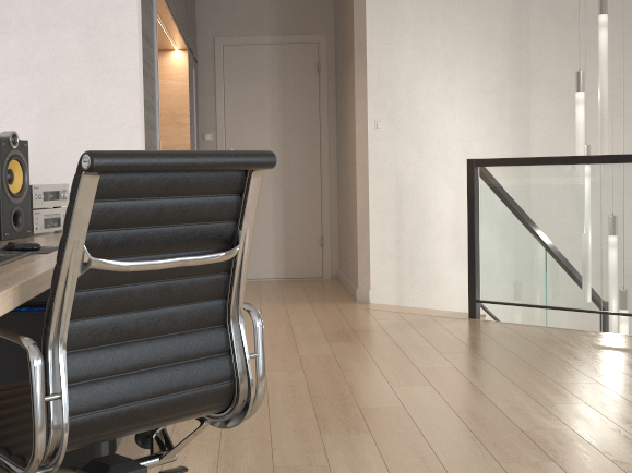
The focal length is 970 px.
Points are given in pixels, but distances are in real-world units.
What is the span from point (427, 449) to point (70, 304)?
6.24 feet

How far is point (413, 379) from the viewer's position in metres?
4.42

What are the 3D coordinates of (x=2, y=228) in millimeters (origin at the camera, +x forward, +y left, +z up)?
(3017, 999, 26)

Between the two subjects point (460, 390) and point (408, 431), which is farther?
point (460, 390)

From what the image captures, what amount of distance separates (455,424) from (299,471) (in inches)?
31.6

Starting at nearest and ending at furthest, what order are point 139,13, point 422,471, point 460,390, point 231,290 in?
point 231,290, point 422,471, point 139,13, point 460,390

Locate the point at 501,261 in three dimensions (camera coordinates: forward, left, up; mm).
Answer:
(6050, -1128, -149)

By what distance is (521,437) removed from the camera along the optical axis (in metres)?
3.47

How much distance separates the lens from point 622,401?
13.1 feet

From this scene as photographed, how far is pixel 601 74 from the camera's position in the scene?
6.66 m

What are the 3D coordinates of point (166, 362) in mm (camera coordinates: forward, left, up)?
(1922, 299, -252)

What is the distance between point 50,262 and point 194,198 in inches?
21.2

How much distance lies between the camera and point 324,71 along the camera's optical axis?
8402mm

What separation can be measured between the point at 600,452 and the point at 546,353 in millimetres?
1746

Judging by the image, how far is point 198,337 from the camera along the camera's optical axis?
1.99 m

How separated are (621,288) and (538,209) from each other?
659 mm

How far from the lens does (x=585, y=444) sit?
3390mm

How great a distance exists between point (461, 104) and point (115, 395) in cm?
627

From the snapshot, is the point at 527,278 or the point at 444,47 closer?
the point at 527,278

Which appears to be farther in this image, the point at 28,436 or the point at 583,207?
the point at 583,207

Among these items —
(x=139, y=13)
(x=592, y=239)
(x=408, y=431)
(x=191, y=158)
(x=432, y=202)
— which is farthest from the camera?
(x=432, y=202)

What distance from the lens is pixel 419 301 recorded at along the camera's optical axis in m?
7.40

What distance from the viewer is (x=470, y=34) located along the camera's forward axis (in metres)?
7.83
